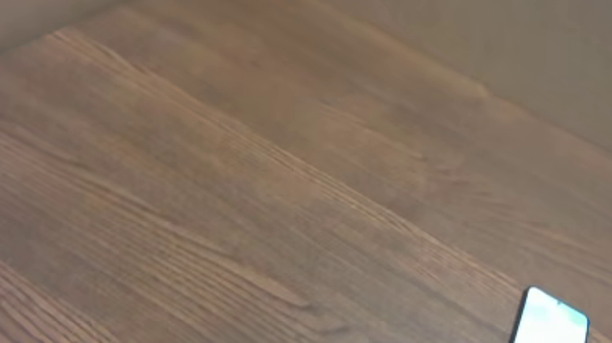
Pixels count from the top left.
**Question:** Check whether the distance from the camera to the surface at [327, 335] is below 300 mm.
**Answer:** No.

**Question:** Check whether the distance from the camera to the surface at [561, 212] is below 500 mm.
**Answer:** No.

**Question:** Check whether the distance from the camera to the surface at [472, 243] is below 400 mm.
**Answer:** No.

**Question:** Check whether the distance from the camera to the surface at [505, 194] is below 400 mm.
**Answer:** No.

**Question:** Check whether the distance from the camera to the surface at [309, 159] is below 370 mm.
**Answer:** No.

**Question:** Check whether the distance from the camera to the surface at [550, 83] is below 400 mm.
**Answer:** No.

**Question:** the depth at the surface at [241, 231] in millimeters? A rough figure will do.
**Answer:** About 516 mm.

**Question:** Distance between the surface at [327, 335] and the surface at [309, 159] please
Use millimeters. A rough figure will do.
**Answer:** About 229 mm.

